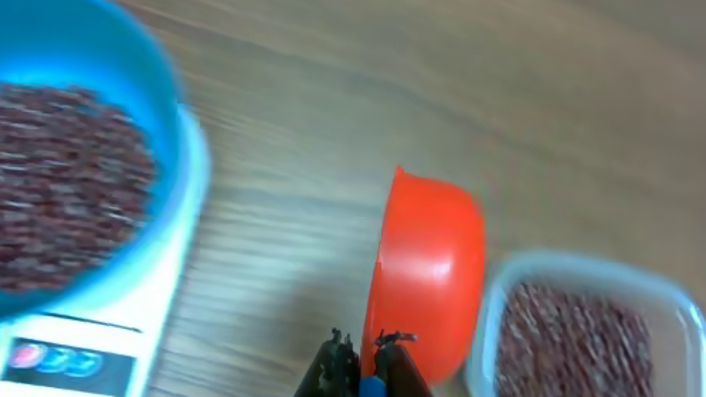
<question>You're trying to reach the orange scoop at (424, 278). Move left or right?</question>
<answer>right</answer>
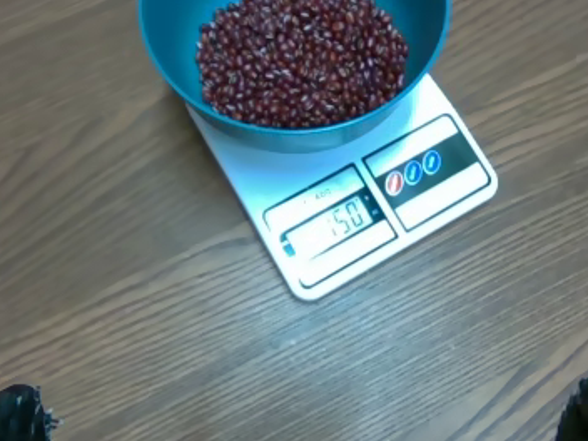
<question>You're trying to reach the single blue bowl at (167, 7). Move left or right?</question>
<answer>left</answer>
